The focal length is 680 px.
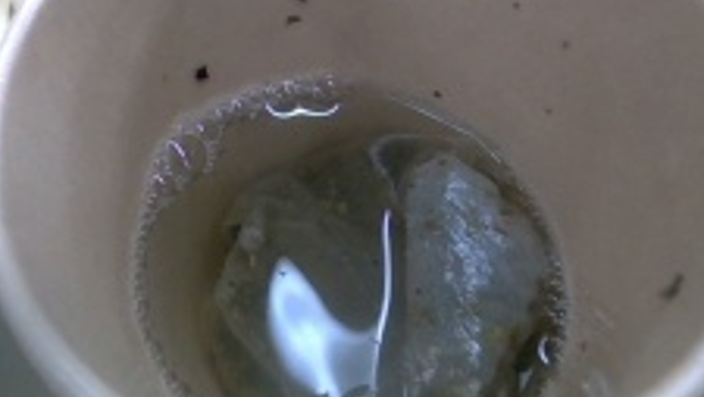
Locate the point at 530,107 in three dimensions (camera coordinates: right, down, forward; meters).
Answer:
(0.030, -0.016, 0.119)

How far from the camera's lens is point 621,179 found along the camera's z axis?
3.88 inches

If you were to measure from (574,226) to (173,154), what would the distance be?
2.71 inches

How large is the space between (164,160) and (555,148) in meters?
0.07

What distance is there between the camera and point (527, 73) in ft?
0.38

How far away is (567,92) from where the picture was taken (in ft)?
0.35

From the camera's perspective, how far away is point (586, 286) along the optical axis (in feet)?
0.34

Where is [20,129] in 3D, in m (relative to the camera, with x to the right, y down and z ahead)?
(-0.037, -0.008, 0.073)

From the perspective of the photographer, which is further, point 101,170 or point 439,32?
point 439,32

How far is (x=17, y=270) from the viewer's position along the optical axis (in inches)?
2.47

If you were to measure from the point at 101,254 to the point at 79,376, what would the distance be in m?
0.04

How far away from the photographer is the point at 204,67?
11.9 cm

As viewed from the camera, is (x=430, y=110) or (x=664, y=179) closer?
(x=664, y=179)

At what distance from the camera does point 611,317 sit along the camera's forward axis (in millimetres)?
97

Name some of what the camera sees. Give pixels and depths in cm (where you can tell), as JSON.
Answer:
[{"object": "soaked tea bag", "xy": [395, 289]}, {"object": "paper cup", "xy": [377, 167], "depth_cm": 13.7}]

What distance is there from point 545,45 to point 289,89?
0.05 metres

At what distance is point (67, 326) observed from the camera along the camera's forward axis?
6.5cm

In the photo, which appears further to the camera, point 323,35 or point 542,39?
point 323,35
